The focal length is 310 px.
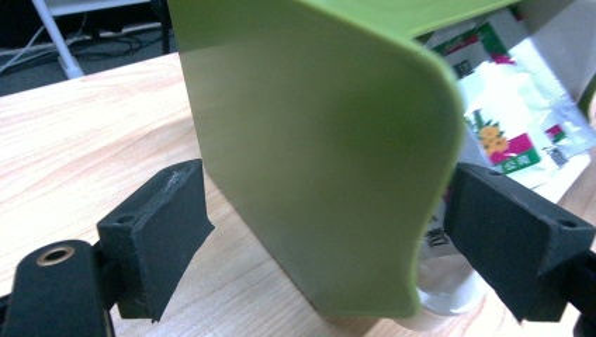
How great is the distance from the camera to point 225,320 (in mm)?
139

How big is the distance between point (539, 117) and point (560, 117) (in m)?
0.014

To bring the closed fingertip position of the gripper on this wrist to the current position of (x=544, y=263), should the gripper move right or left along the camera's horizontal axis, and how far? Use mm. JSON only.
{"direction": "right", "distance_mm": 38}

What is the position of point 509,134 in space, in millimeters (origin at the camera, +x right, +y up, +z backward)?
(88, 15, -127)

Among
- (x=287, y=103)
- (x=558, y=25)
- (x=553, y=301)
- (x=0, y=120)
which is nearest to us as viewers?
(x=553, y=301)

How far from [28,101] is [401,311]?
0.316 m

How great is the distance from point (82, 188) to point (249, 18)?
0.552ft

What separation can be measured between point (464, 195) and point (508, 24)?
108 millimetres

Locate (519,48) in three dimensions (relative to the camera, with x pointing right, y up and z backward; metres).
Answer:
(0.102, 0.056, -0.140)

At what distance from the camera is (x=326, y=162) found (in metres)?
0.084

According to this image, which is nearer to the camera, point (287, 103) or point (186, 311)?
point (287, 103)

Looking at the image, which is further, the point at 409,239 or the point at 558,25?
the point at 558,25

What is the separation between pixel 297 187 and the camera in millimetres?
104

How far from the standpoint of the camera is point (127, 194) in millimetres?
188

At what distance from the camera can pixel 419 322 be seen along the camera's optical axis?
0.095 m

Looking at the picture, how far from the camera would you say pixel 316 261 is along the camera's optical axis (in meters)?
0.117

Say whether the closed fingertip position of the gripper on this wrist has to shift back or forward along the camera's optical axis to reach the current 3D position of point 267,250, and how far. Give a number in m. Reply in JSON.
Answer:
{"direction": "forward", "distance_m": 0.052}

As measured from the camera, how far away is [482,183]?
7.4 cm

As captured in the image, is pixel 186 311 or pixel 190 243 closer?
pixel 190 243

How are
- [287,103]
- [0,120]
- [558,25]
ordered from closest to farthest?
[287,103] → [558,25] → [0,120]

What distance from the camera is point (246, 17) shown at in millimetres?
87

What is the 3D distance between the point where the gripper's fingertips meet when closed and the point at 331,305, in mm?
51

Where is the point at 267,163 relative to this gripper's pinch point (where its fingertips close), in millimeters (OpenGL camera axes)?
(-21, 9, -3)

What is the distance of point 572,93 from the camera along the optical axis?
139 mm

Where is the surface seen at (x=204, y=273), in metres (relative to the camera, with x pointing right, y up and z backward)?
(-0.048, -0.053, -0.155)

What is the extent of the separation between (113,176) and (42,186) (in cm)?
4.0

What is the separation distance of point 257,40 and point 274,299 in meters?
0.117
